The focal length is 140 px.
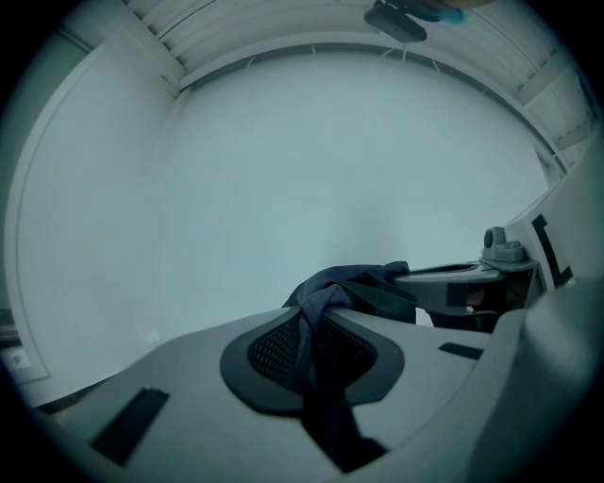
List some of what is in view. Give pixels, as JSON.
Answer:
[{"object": "dark strap", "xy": [314, 307]}]

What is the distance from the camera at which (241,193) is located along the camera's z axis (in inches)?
26.05

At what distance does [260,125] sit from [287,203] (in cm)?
54.7

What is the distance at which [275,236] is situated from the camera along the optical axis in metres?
0.621

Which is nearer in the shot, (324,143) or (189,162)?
(324,143)

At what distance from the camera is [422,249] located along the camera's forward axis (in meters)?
0.532

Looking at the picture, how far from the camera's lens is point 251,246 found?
2.065 ft

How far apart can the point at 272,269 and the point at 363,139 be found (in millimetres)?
786

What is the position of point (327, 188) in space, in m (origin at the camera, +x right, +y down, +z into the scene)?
(0.103, -0.232, 0.611)

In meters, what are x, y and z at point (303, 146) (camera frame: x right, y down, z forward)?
(-0.004, -0.472, 0.643)

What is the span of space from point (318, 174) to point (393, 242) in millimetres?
452

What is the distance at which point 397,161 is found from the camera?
576 millimetres

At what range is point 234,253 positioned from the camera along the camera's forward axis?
63.6 centimetres

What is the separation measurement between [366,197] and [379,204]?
0.217 feet

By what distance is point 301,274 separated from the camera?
23.27 inches

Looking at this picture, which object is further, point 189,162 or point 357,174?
point 189,162

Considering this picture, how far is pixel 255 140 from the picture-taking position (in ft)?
2.240
